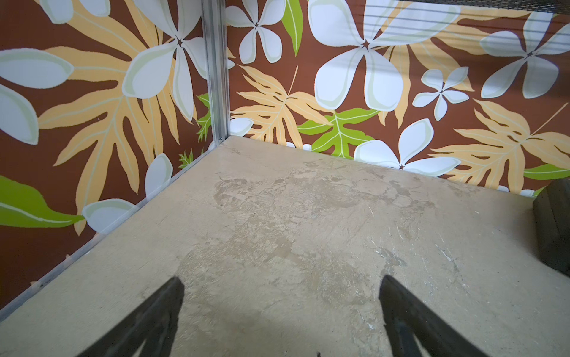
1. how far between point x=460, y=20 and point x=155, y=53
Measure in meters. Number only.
0.522
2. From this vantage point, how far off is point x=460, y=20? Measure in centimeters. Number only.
34.6
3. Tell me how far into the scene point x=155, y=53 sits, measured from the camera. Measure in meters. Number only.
0.327
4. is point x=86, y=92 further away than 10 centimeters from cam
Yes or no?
yes
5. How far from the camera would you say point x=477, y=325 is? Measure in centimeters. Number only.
20.3
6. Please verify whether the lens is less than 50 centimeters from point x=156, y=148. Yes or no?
yes
